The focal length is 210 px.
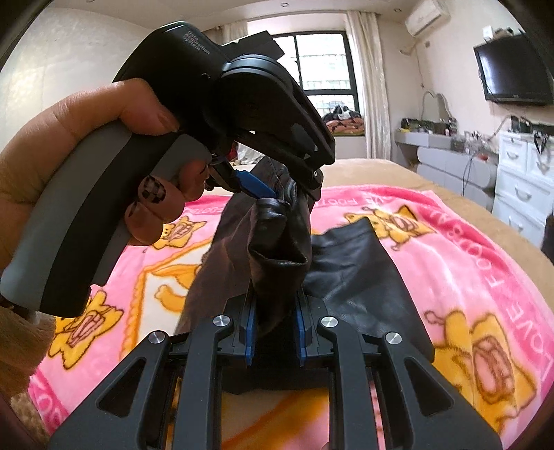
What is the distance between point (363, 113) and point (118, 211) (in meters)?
2.998

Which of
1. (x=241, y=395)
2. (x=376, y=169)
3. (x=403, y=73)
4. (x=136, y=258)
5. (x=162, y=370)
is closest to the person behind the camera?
(x=162, y=370)

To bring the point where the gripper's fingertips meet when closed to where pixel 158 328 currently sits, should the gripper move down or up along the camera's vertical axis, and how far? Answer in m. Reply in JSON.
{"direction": "down", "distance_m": 0.104}

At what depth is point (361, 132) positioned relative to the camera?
8.028ft

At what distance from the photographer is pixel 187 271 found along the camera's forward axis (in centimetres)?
37.5

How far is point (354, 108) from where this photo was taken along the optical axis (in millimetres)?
2867

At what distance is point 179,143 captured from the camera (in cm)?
8.7

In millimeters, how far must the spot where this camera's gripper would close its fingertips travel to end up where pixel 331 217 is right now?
421

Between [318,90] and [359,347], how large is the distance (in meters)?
3.662

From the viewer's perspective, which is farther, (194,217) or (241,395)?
(194,217)

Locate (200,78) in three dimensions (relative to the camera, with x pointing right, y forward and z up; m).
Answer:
(-0.029, 0.064, 0.058)

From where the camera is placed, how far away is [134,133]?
2.70 inches

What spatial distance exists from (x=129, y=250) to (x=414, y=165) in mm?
2855

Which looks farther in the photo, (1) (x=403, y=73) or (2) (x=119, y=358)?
(1) (x=403, y=73)

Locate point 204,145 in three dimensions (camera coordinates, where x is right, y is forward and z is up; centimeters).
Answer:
(-3.7, 9.9, 4.2)

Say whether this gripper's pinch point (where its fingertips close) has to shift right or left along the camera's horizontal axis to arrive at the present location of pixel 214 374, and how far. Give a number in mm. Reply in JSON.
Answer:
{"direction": "left", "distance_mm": 19}

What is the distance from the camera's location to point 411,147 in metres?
2.115

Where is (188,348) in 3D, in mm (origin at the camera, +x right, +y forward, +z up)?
(-30, 61, -42)

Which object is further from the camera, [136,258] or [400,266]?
[136,258]

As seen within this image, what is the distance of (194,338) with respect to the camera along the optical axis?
0.065 metres

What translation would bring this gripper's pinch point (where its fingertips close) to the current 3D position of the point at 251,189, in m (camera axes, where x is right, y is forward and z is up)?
(-0.022, 0.057, 0.070)

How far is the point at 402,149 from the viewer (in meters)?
2.355

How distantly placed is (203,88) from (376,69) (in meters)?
3.014

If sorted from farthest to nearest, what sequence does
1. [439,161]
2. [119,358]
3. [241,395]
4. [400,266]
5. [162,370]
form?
[439,161] → [400,266] → [119,358] → [241,395] → [162,370]

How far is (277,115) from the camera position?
0.309 feet

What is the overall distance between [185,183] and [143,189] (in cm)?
2.5

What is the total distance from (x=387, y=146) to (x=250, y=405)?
2902 millimetres
